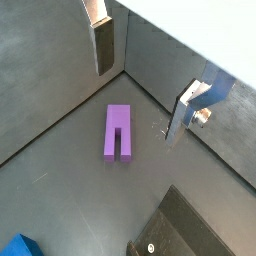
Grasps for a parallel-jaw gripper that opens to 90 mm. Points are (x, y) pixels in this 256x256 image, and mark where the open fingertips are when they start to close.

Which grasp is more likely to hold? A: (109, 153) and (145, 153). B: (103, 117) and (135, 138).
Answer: B

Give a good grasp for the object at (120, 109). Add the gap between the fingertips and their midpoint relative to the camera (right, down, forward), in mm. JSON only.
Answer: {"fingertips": [[101, 133], [135, 134]], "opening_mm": 73, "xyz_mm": [-14, 8, 342]}

